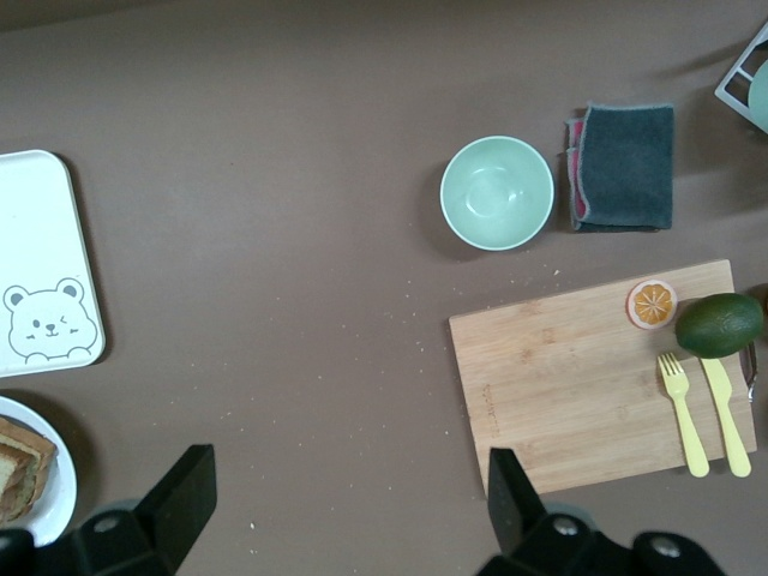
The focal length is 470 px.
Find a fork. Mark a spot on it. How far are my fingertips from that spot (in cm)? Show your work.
Where the fingertips would meet: at (356, 459), depth ≈ 16.4 cm
Fork: at (683, 412), depth ≈ 54.4 cm
Ahead = object depth − fingertip depth = 54.4 − 16.4 = 38.0 cm
Right of the fingertips ≈ 36.1 cm
Down from the fingertips ≈ 8.5 cm
Total distance = √(ahead² + right² + down²) = √(38.0² + 36.1² + 8.5²) = 53.1 cm
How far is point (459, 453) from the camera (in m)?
0.579
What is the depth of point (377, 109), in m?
0.539
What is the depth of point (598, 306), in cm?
53.8
